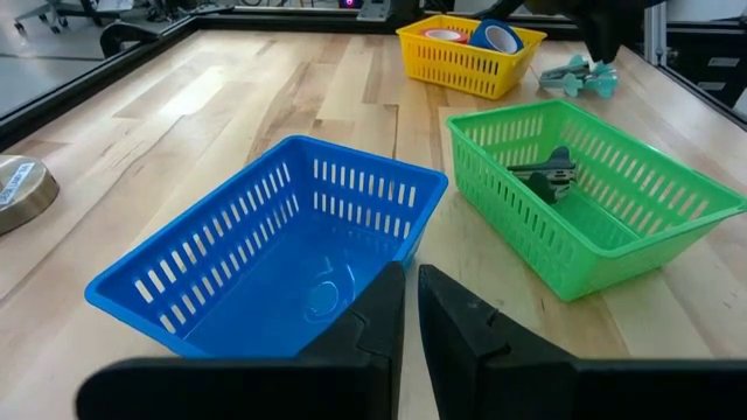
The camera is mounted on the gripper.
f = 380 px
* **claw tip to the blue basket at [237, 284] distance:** 16.2 centimetres
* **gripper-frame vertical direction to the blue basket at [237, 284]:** down
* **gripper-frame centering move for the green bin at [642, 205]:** right by 17.2 centimetres, down by 2.7 centimetres
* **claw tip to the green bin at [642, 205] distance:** 22.9 centimetres
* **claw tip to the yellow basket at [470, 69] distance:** 40.3 centimetres
